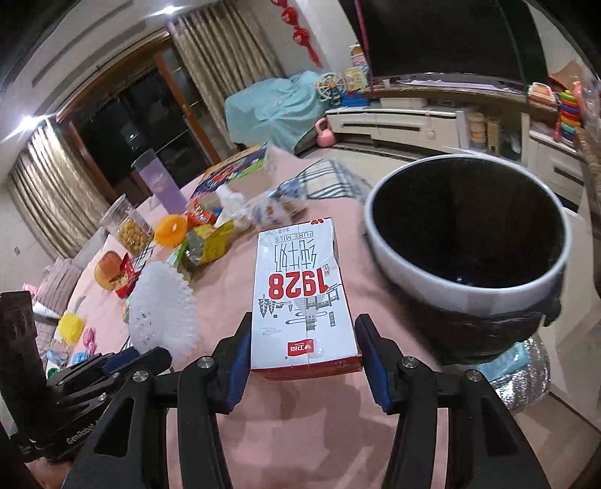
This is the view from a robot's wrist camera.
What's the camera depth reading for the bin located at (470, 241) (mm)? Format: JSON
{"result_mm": 252}
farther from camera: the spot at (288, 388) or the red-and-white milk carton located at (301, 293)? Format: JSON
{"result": "spot at (288, 388)"}
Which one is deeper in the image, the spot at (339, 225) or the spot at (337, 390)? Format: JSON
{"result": "spot at (339, 225)"}
